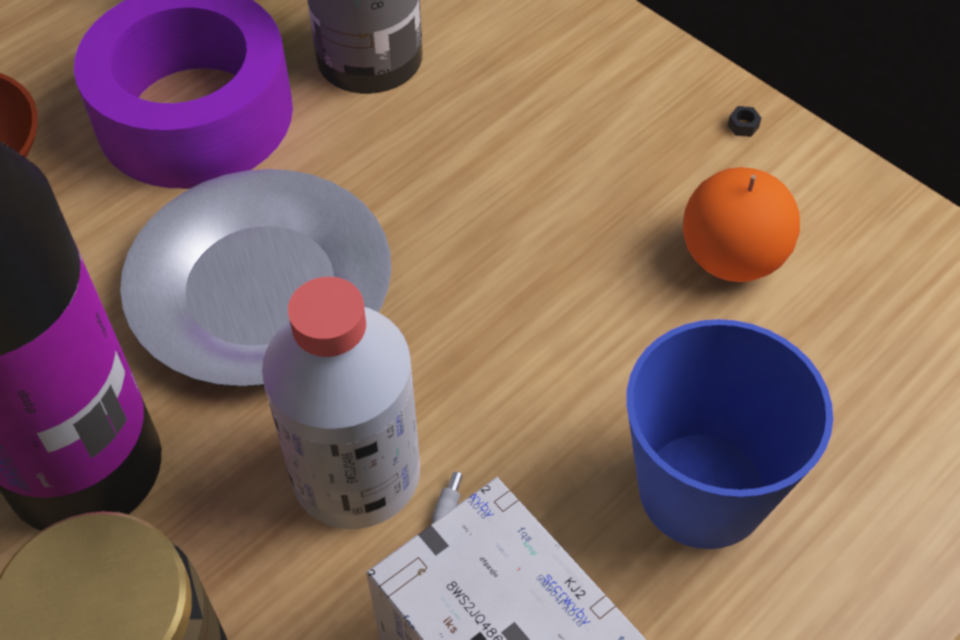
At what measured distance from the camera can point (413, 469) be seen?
59.0 cm

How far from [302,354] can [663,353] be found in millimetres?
162

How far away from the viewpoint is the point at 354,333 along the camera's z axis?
49.9cm

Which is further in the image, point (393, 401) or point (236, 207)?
point (236, 207)

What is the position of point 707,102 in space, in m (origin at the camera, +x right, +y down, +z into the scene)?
(0.135, -0.129, 0.751)

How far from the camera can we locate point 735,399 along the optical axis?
1.953 ft

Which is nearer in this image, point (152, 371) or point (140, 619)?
point (140, 619)

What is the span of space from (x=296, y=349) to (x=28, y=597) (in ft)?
0.450

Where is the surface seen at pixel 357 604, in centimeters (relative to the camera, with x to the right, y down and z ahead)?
(-5.5, 12.9, 57.5)

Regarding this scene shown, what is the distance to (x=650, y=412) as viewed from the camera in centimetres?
58.4

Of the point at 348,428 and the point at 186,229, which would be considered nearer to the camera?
the point at 348,428

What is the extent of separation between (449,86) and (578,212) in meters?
0.122

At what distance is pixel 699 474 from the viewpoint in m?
0.607

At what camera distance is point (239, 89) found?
69.2 centimetres

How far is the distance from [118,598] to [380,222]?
0.941ft

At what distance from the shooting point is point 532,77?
0.764 metres

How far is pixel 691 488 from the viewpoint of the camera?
0.521m
